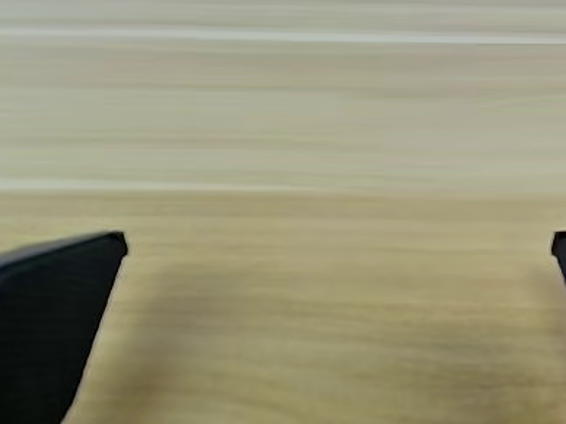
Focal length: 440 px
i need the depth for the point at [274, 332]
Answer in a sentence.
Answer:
The photo places the point at [274, 332] at a depth of 10.7 centimeters.
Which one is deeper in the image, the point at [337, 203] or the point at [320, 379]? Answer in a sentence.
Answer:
As for the point at [320, 379] and the point at [337, 203], the farther away is the point at [337, 203].
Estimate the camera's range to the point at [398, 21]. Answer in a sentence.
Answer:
Relative to the camera, the point at [398, 21] sits at a depth of 25.7 centimeters.
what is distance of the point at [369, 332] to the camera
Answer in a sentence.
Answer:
The camera is separated from the point at [369, 332] by 10.7 centimeters.
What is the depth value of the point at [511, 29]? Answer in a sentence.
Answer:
From the lens, the point at [511, 29] is about 24.8 centimeters away.
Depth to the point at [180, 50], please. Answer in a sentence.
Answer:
Measured from the camera, the point at [180, 50] is 22.4 centimeters away.
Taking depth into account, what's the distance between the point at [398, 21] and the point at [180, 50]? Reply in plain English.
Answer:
Straight-line distance, the point at [398, 21] to the point at [180, 50]: 12.8 centimeters.
